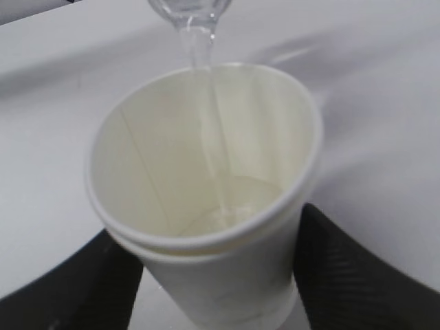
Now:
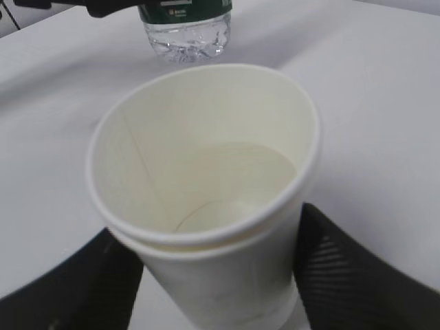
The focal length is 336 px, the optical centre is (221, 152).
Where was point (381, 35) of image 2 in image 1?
out of view
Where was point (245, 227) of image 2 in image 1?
moved
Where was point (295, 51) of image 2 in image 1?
out of view
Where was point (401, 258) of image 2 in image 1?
out of view
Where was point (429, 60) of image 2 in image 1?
out of view
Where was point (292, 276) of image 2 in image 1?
on the gripper
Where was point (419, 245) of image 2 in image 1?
out of view
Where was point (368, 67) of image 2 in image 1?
out of view
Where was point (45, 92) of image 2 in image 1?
[165, 47]
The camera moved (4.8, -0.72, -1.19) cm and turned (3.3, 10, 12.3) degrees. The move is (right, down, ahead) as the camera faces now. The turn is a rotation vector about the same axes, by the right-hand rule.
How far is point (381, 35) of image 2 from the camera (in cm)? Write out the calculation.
Same point in image 1: out of view, so can't triangulate
Depth: about 31.0 cm
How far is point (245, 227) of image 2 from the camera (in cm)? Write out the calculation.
Same point in image 1: it moved, so can't triangulate
Depth: about 7.9 cm
